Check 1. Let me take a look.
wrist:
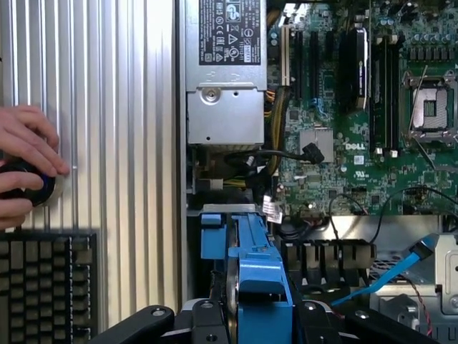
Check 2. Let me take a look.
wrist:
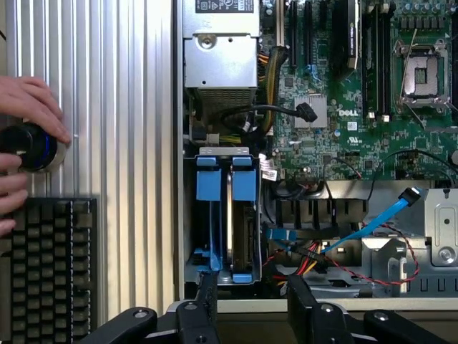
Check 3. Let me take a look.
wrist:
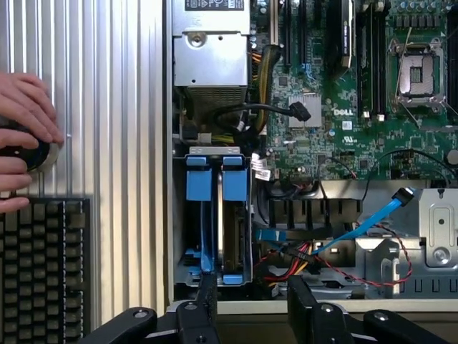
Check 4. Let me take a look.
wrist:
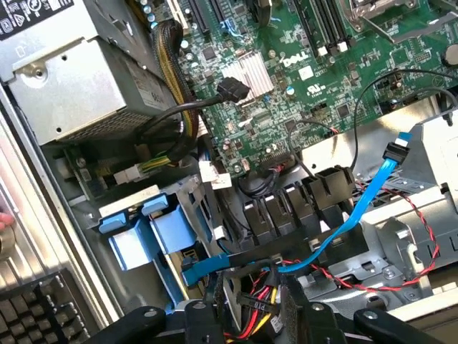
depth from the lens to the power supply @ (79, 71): 169mm
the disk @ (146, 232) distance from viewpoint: 200mm
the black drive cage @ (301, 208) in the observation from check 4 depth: 247mm
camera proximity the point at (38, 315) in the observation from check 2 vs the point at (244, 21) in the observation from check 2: the point at (244, 21) in the observation from check 2
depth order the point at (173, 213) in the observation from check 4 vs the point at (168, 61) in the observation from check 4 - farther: the point at (168, 61) in the observation from check 4
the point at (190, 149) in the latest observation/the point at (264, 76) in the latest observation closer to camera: the point at (190, 149) in the latest observation
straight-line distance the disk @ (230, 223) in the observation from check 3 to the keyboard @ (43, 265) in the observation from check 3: 291mm
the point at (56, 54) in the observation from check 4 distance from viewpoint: 168mm
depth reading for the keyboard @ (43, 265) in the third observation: 377mm
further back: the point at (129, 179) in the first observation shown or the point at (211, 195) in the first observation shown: the point at (129, 179) in the first observation shown
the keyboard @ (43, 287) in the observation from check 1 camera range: 366mm
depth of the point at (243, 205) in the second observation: 258mm
